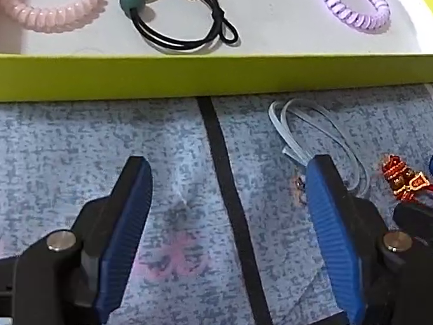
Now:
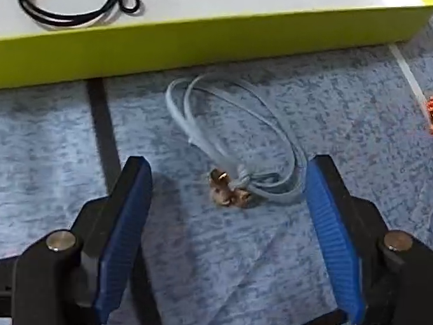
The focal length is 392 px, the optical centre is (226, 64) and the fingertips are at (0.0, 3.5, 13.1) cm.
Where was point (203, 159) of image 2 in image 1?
[292, 168]
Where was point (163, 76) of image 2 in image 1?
[260, 99]
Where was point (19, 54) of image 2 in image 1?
[140, 70]
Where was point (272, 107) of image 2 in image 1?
[341, 129]
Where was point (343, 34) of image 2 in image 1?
[392, 74]
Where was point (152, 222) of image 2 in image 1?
[257, 215]
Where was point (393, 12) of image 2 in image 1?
[431, 58]
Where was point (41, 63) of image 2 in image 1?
[158, 80]
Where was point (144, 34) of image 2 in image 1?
[245, 63]
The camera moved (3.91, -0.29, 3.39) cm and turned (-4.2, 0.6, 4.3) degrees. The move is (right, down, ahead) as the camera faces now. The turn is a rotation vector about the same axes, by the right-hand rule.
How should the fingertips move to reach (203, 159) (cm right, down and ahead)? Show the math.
Match in image 1: (292, 168)
Lens distortion: small
Corrected for the turn = (292, 168) rotated by (4.2, -0.6, -4.3) degrees = (293, 133)
Parallax in x = 293 - 203 = 90 px
Pixels from centre = 293 - 226 = 67 px
Depth = (focal length * move right - pixels from centre * move ahead) / parallax = (392 * 3.91 - 67 * 3.39) / 90 = (1532.72 - 227.13) / 90 = 1305.59 / 90 = 14.5 cm
Right of the camera = (x - centre x) * depth / focal length = (203 - 226) * 14.5 / 392 = -0.9 cm
Down from the camera = (y - centre y) * depth / focal length = (159 - 64) * 14.5 / 392 = 3.5 cm
From the fingertips = (right, down, depth) - fingertips = (-0.9, 3.5, 14.5) - (0.0, 3.5, 13.1) = (-0.9, 0.0, 1.4) cm
If I closed now, would that point be between the fingertips? maybe
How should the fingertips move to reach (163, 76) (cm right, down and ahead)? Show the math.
Match in image 1: (260, 99)
Lens distortion: small
Corrected for the turn = (260, 99) rotated by (4.2, -0.6, -4.3) degrees = (257, 68)
Parallax in x = 257 - 163 = 94 px
Pixels from centre = 257 - 226 = 31 px
Depth = (focal length * move right - pixels from centre * move ahead) / parallax = (392 * 3.91 - 31 * 3.39) / 94 = (1532.72 - 105.09) / 94 = 1427.63 / 94 = 15.2 cm
Right of the camera = (x - centre x) * depth / focal length = (163 - 226) * 15.2 / 392 = -2.4 cm
Down from the camera = (y - centre y) * depth / focal length = (76 - 64) * 15.2 / 392 = 0.5 cm
From the fingertips = (right, down, depth) - fingertips = (-2.4, 0.5, 15.2) - (0.0, 3.5, 13.1) = (-2.4, -3.0, 2.1) cm
If I closed now, would that point be between the fingertips? no
